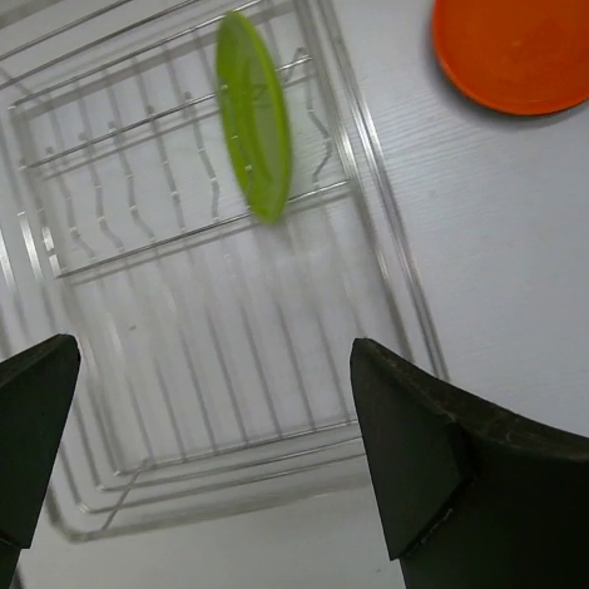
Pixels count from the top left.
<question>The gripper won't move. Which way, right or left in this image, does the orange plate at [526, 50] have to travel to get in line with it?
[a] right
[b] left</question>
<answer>b</answer>
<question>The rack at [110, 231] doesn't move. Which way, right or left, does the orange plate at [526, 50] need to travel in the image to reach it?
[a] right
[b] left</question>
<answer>b</answer>
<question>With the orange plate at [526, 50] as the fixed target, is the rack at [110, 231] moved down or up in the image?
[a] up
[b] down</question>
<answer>a</answer>
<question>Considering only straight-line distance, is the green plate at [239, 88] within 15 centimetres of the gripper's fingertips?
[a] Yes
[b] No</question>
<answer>b</answer>
